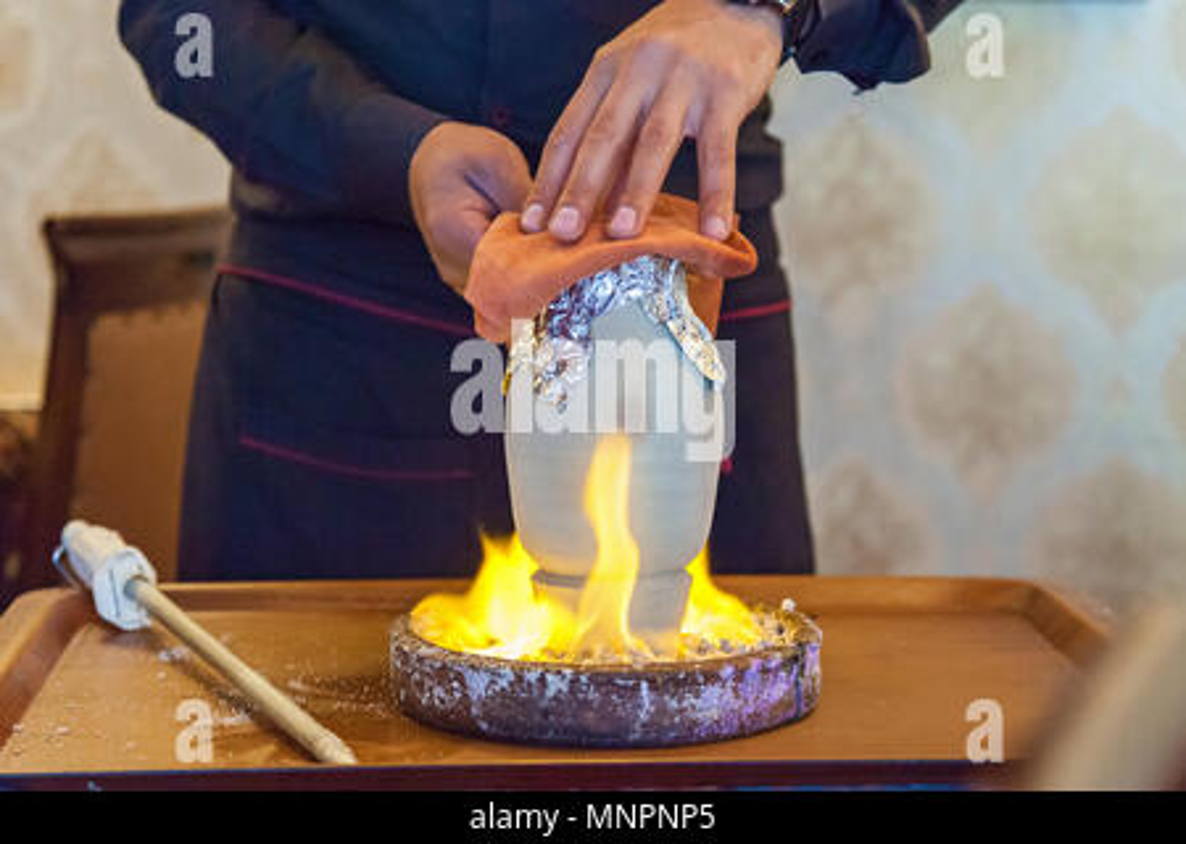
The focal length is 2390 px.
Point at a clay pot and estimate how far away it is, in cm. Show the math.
Position in the image: (652, 468)
Edge pixels: (623, 304), (631, 629)
Size in pixels = sqrt((631 - 623)^2 + (629 - 304)^2) = 325 px
Physical size: about 20.3 cm
Distance from the camera = focal length * physical size / size in pixels = 2390 * 20.3 / 325 = 149.3 cm
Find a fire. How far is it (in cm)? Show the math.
Position in the image: (599, 602)
Edge pixels: (412, 613), (739, 600)
Size in pixels = sqrt((739 - 412)^2 + (613 - 600)^2) = 327 px
Physical size: about 21.4 cm
Distance from the camera = focal length * physical size / size in pixels = 2390 * 21.4 / 327 = 156.4 cm
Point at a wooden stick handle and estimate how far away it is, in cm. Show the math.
Position in the image: (243, 676)
Edge pixels: (130, 581), (357, 763)
Size in pixels = sqrt((357 - 130)^2 + (763 - 581)^2) = 291 px
Physical size: about 17.7 cm
Distance from the camera = focal length * physical size / size in pixels = 2390 * 17.7 / 291 = 145.4 cm
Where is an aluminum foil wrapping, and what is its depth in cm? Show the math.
Position in the image: (596, 299)
Edge pixels: (509, 357), (689, 304)
Size in pixels = sqrt((689 - 509)^2 + (357 - 304)^2) = 188 px
Physical size: about 11.6 cm
Distance from the camera = focal length * physical size / size in pixels = 2390 * 11.6 / 188 = 147.5 cm
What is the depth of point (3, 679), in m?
1.554
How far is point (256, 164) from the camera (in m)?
1.914
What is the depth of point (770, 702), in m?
1.461
